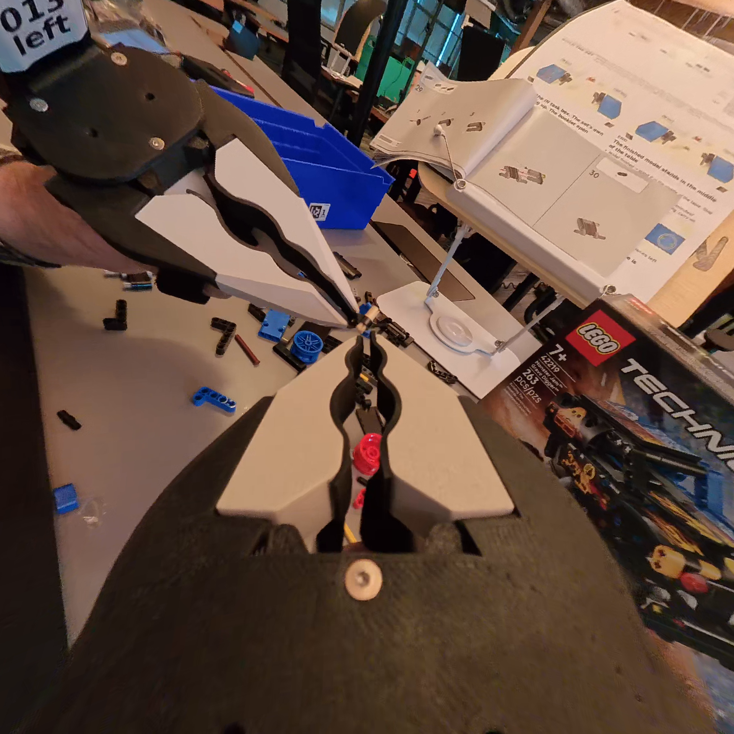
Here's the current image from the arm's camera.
Q: More than 22 cm between the camera and the spot at (141, 177)? Return a boolean.
A: false
Q: Distance from camera: which is greater, the spot at (75, 439) or the spot at (105, 357)?
A: the spot at (105, 357)
Q: Camera-to-spot at (243, 334) range?
A: 31.4 cm
Q: Between the spot at (420, 371) and the spot at (258, 330), what's closest to the camera?
A: the spot at (420, 371)
Q: What's the depth to the spot at (387, 453)?
A: 7.6 cm
Q: How much is the distance from the spot at (420, 371) to the spot at (243, 334)?
A: 25.5 cm
